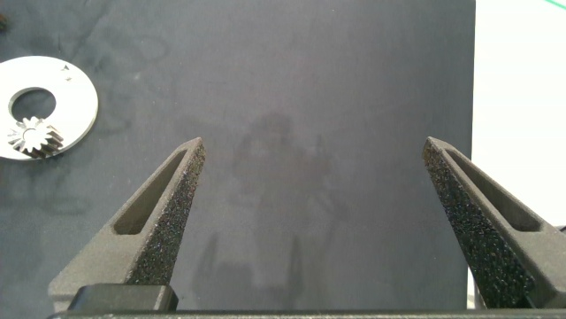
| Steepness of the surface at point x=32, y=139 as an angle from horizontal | 14° |
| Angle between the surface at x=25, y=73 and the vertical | 87° |
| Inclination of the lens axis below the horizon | 70° |
